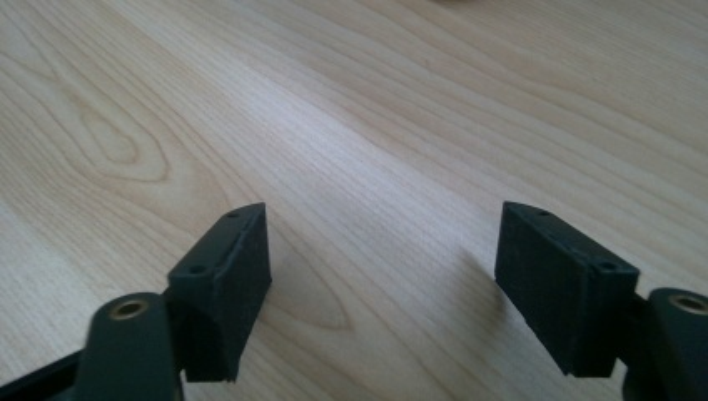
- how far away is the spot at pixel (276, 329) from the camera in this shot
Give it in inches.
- Approximately 3.9 inches.
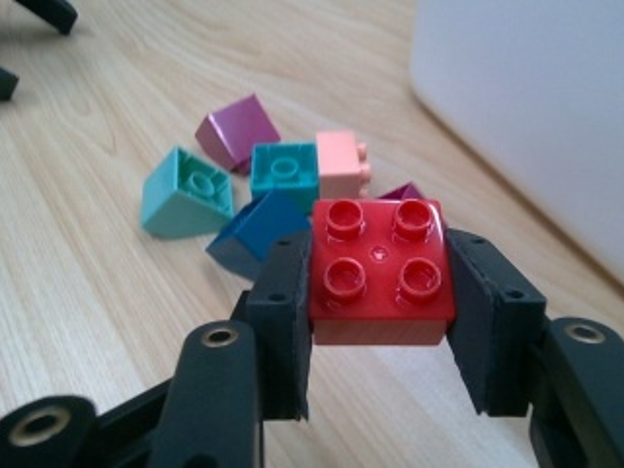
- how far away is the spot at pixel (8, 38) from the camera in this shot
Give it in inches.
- Approximately 13.6 inches.
